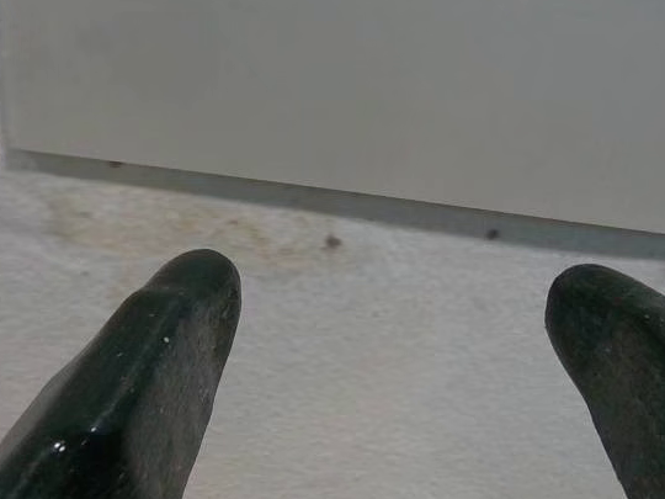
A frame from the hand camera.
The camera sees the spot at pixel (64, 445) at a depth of 5.6 cm.
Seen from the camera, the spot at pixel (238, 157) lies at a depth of 13.5 cm.
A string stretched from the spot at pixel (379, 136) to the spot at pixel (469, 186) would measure 3.1 cm.
